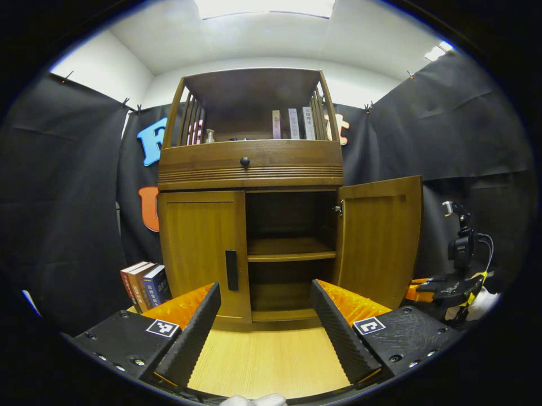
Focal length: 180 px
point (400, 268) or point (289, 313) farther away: Point (289, 313).
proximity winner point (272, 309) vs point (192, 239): Point (192, 239).
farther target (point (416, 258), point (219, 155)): Point (219, 155).
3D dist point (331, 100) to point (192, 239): 0.657 m.
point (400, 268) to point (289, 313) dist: 0.447 m.
